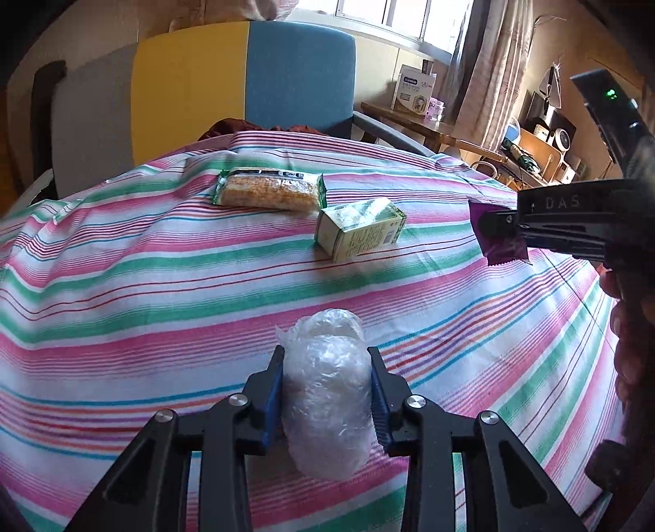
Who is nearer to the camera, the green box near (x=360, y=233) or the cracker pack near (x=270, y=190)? The green box, by the look of it.
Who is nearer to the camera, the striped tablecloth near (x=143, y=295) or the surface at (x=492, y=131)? The striped tablecloth near (x=143, y=295), by the look of it.
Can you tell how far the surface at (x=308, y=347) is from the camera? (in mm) It's about 103 mm away.
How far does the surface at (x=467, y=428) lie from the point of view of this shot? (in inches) I'd estimate 2.5 in.
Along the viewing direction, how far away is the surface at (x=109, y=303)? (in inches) I'd say 4.9 in.
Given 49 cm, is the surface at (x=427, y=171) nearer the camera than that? yes
